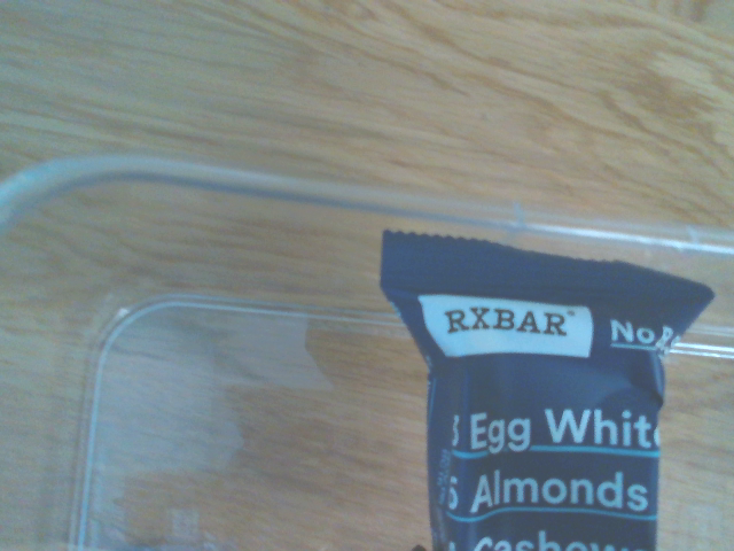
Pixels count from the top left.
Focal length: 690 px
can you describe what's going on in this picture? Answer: a dark blue rxbar wrapper sits in a clear plastic container on a light wood-grain surface. the wrapper lists ingredients like egg whites and almonds in pale lettering. the container looks otherwise empty, and the bottom of the wrapper is cut off by the edge of the photo.
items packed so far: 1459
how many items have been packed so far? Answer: 1459 items
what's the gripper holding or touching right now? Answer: nothing that i can see
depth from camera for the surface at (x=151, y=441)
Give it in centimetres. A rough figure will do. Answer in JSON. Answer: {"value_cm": 20}
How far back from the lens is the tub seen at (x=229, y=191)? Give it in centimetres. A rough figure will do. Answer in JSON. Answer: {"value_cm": 22}
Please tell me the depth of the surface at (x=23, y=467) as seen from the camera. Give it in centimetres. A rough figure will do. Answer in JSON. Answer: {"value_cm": 20}
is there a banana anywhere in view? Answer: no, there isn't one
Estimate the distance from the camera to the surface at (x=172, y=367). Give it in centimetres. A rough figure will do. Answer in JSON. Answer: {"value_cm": 21}
